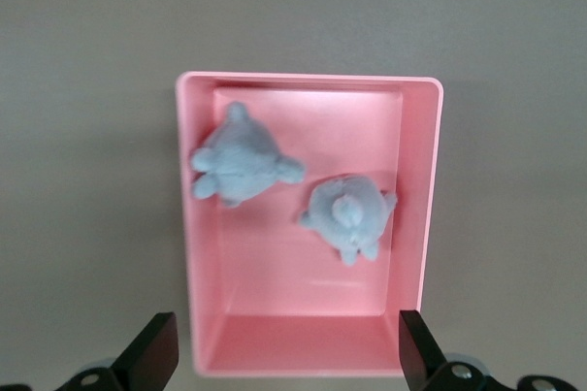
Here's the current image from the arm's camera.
Quick one: depth of the pink bin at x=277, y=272?
a. 38.1 inches b. 19.2 inches
=> b
Left or right: which way must the jaws travel to line up with the pink bin?
a. left b. right
=> a
